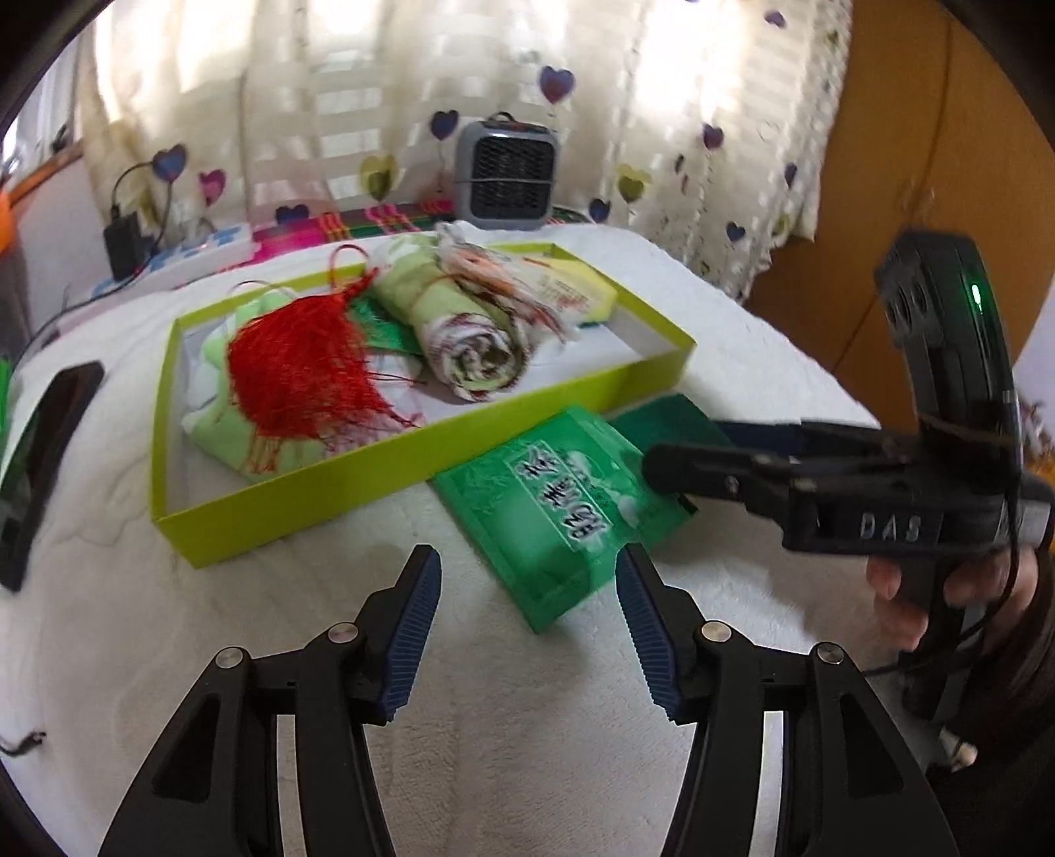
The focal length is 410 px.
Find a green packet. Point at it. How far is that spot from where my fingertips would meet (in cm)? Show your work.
Where the fingertips would meet: at (525, 553), depth ≈ 13.1 cm
Green packet: at (561, 508), depth ≈ 14.7 cm
Ahead = object depth - fingertip depth = 14.7 - 13.1 = 1.6 cm
Right of the fingertips ≈ 1.3 cm
Down from the fingertips ≈ -1.2 cm
Total distance = √(ahead² + right² + down²) = √(1.6² + 1.3² + (-1.2)²) = 2.4 cm
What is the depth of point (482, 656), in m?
0.124
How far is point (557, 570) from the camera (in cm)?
13.5
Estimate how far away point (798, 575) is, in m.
0.164
